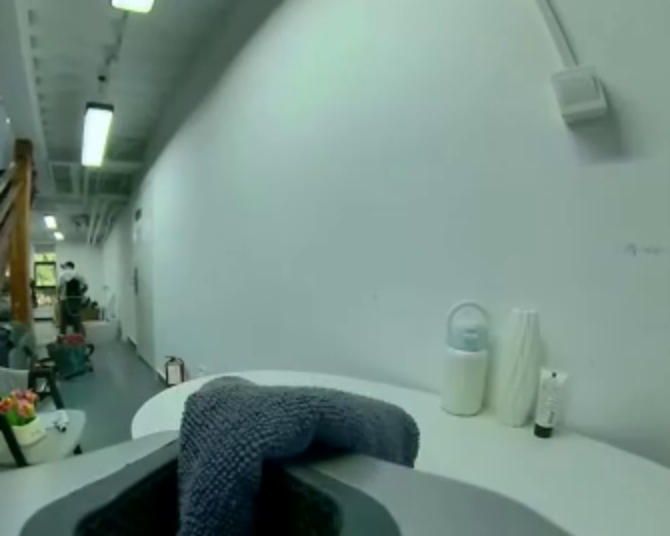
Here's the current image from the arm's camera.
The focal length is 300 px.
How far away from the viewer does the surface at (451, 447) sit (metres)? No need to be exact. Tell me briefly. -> From where the picture was taken, the surface at (451, 447) is about 0.5 m away.
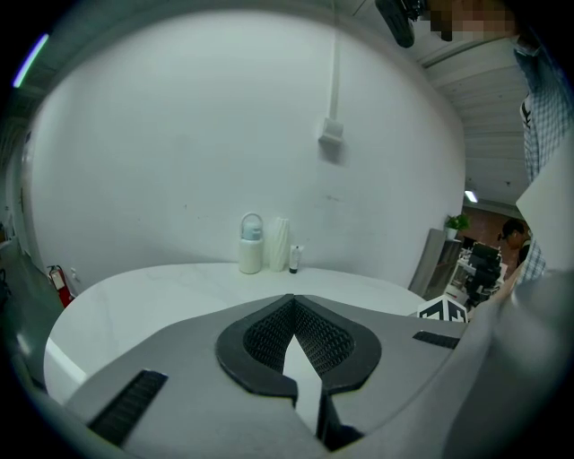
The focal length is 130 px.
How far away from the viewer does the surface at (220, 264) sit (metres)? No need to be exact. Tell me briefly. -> From where the picture was taken, the surface at (220, 264) is about 0.5 m away.
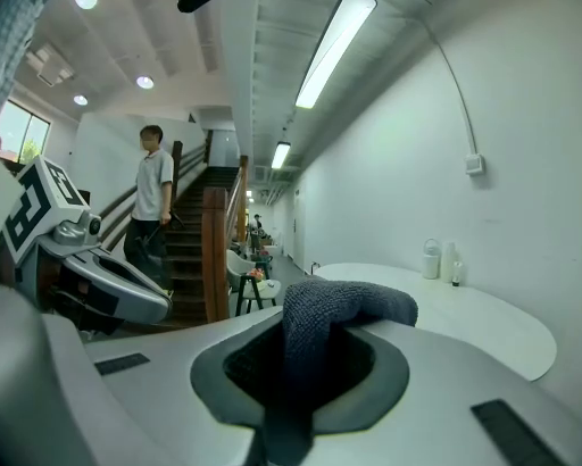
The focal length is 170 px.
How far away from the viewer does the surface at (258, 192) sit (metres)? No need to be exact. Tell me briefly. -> From where the picture was taken, the surface at (258, 192) is about 4.8 m away.
